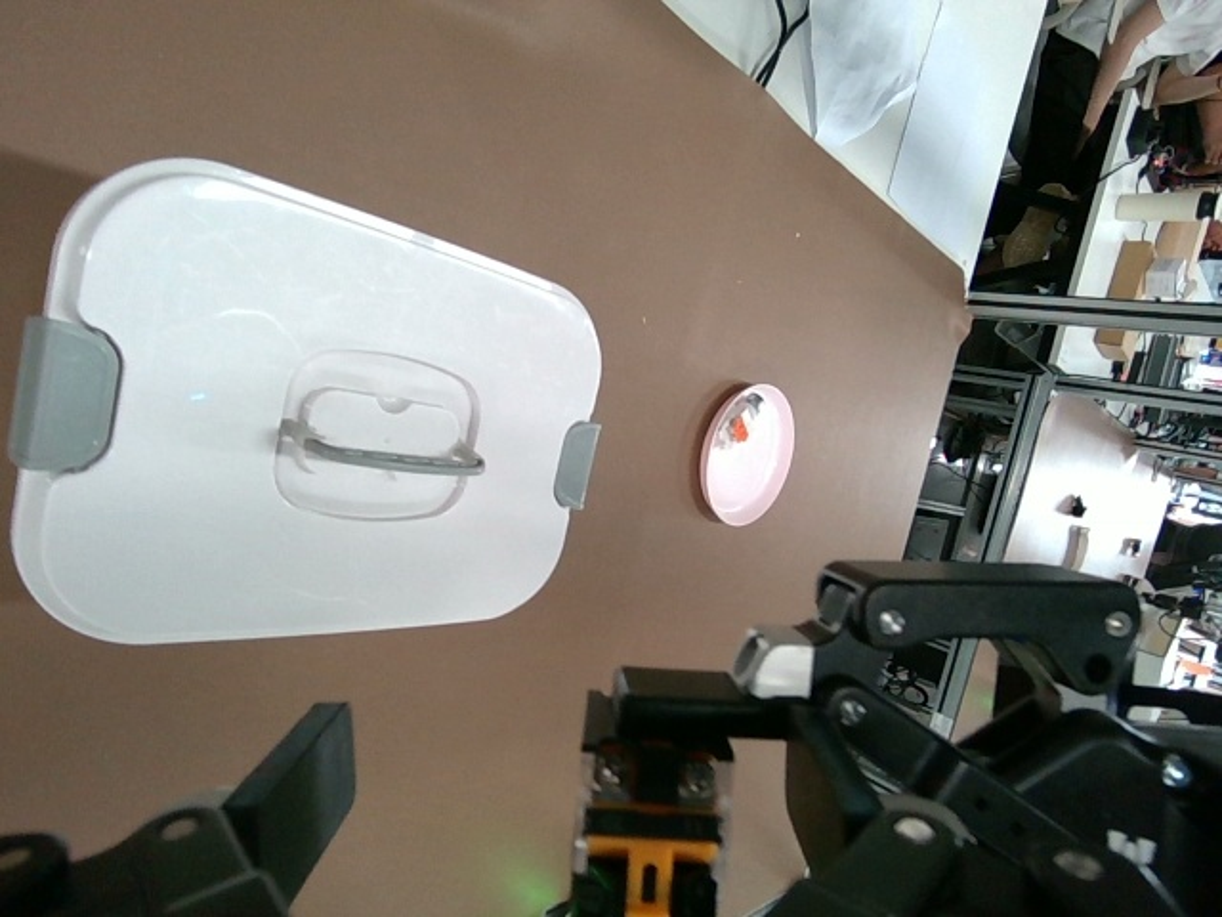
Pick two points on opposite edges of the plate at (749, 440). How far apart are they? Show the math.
Real size ~ 18.2 cm
Edges: (729, 524), (764, 385)
Size in the image = sqrt((764 - 729)**2 + (524 - 385)**2) = 143 px
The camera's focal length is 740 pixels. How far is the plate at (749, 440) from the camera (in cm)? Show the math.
Distance from the camera = focal length * real size / size in the image = 740 * 18.2 / 143 = 94.2 cm
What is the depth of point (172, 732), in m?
0.529
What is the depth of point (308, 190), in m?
0.512
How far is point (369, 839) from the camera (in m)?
0.675
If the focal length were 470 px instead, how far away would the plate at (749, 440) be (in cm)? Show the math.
Distance from the camera = focal length * real size / size in the image = 470 * 18.2 / 143 = 59.8 cm
